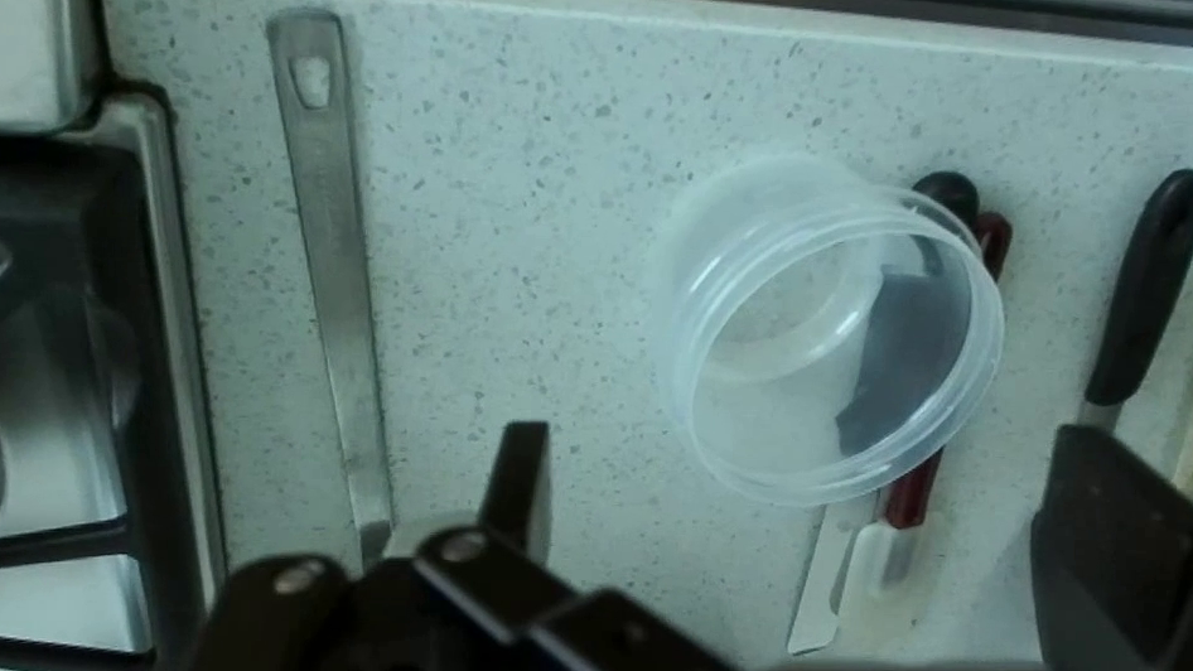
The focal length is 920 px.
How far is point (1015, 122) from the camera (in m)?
0.349
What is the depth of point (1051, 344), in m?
0.419
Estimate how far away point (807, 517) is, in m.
0.444
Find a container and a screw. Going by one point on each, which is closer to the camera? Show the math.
Container: at (827, 333), depth ≈ 37.7 cm
Screw: at (468, 541), depth ≈ 11.5 cm
Comparison: 11.5 < 37.7
Closer to the camera: screw
